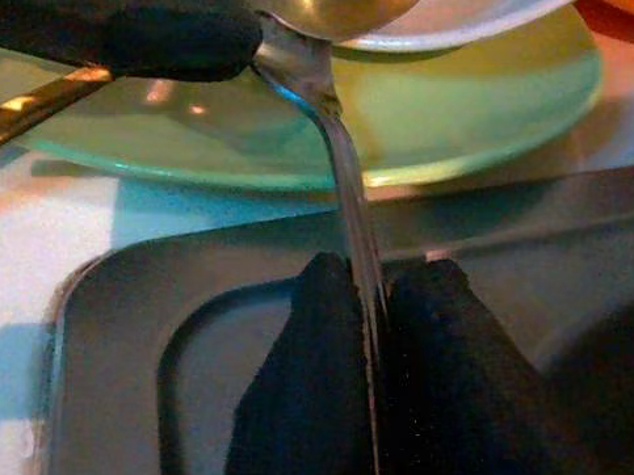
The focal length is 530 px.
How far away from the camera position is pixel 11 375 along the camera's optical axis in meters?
0.105

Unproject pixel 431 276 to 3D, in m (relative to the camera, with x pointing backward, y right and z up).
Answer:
(-0.094, 0.021, -0.007)

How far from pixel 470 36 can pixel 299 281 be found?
0.085 metres

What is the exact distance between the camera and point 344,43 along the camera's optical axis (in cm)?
14.4

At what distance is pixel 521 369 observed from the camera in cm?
6.4

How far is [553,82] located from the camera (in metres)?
0.153

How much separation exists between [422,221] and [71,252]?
82 millimetres

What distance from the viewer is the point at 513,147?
120 mm

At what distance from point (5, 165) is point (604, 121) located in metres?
0.176

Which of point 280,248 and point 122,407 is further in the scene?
point 280,248

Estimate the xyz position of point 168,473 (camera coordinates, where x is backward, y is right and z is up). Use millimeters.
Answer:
(-89, -25, -40)

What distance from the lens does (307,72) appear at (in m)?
0.141

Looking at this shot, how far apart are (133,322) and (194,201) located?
0.037 m

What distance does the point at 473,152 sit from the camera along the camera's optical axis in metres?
0.117

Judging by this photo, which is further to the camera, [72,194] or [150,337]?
[72,194]

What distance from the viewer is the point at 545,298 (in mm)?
115

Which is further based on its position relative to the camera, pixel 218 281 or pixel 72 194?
pixel 72 194

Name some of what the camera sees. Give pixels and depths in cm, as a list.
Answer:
- gold-coloured handle (5, 131): 11.8 cm
- silver spoon (327, 13): 13.8 cm
